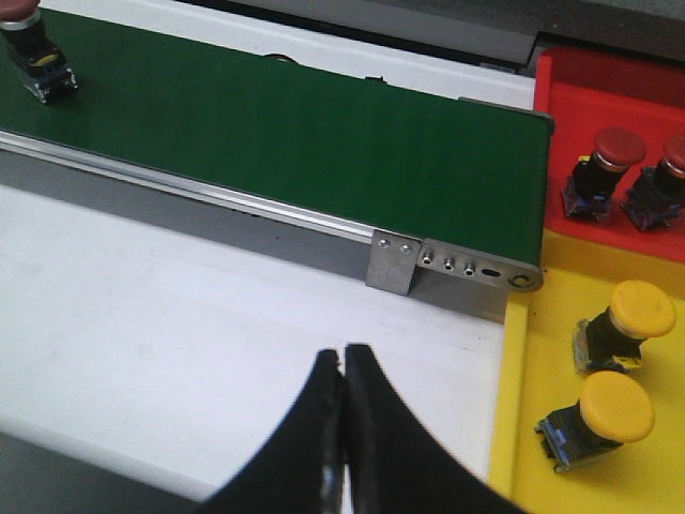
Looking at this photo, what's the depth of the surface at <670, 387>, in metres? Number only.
0.365
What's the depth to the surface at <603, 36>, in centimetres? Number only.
50.5
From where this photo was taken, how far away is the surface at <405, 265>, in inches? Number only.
14.5
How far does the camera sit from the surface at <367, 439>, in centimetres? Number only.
7.8
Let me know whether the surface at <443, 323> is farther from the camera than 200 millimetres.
Yep.
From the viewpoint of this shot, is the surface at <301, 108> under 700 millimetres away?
Yep.
